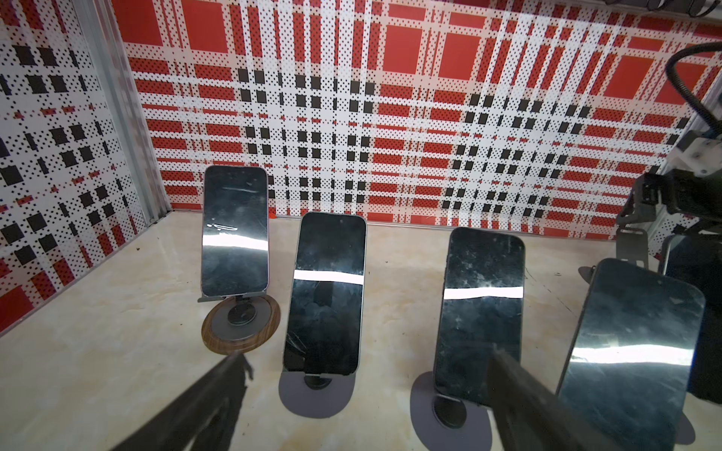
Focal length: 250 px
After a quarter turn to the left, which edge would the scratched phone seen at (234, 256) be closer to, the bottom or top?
bottom

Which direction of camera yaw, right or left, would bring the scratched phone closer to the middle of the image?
left

